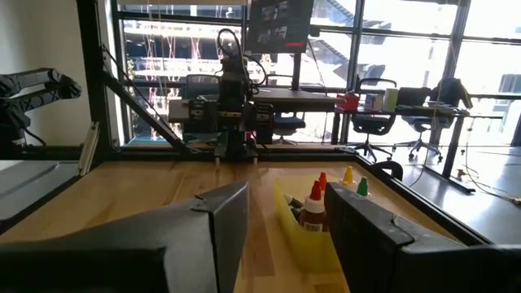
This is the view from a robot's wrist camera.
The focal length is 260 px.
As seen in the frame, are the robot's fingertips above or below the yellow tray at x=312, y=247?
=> In the frame, the robot's fingertips are above the yellow tray at x=312, y=247.
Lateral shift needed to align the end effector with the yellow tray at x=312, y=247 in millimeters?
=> Close to 48 mm to the right.
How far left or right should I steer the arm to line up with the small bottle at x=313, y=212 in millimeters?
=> From here, 50 mm to the right.
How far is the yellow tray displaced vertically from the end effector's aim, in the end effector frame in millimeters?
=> Go 183 mm down.
